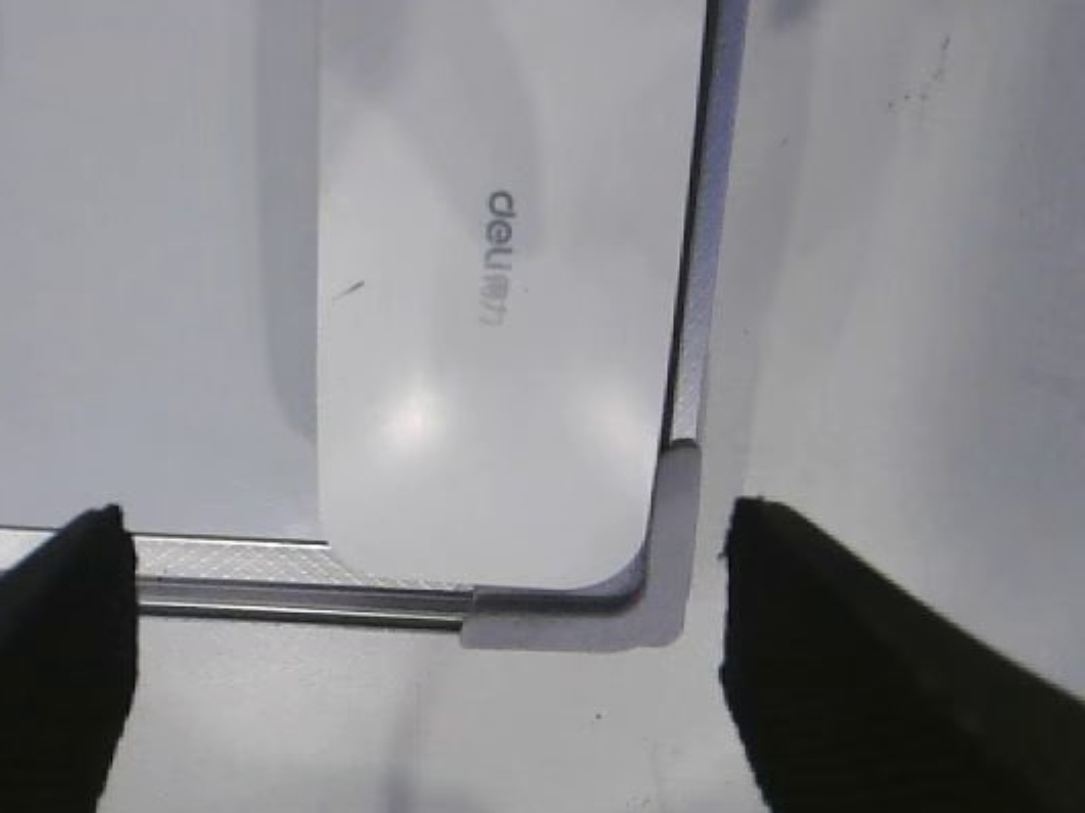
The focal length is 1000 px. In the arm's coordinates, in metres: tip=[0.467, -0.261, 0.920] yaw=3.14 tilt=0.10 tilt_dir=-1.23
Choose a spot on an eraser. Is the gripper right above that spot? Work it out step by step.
Eraser: at (492, 250)
Where the gripper would land: (430, 357)
Offset right in the image ≈ 0.011 m
Offset up in the image ≈ 0.020 m
Image right, in the arm's axes = (cos(yaw), sin(yaw)) = (cos(3.14), sin(3.14)) = (-1.000, 0.002)
Image up, in the arm's axes = (-sin(yaw), cos(yaw)) = (-0.002, -1.000)
Move = offset right · image right + offset up · image up = 0.011 · (-1.000, 0.002) + 0.020 · (-0.002, -1.000) = (-0.011, -0.020) m
New position = tip + move = (0.467, -0.261) + (-0.011, -0.020) = (0.456, -0.281) m
Distance to move = √((-0.011)² + (-0.020)²) = 0.023 m
Lined up (within 0.02 m)? 0.023 ≥ 0.02, so no
